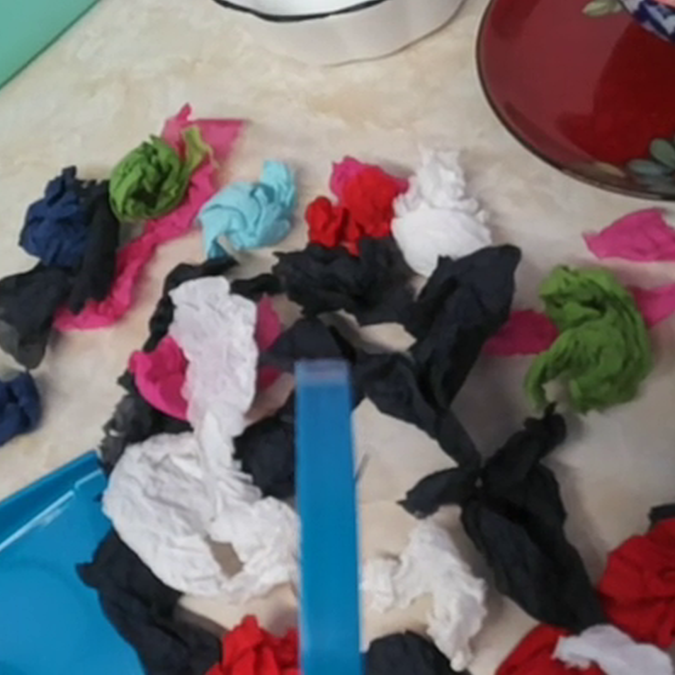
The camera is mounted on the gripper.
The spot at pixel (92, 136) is 0.0 in above the work surface.
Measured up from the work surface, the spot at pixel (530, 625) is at 0.0 in.
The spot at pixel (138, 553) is 0.8 in above the work surface.
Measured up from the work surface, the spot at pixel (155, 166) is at 1.0 in.
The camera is 11.0 in above the work surface.
